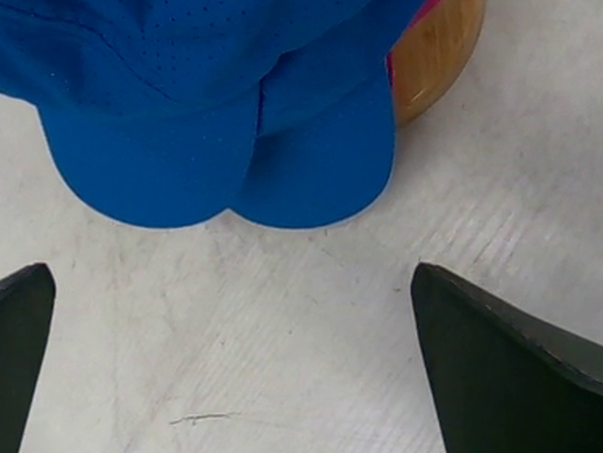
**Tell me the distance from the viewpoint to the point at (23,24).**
0.155 m

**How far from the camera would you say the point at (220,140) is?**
0.241 m

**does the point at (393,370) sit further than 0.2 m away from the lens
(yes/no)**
yes

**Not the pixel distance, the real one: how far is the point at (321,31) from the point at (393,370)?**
0.203 m

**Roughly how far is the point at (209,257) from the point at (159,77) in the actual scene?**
0.214 m

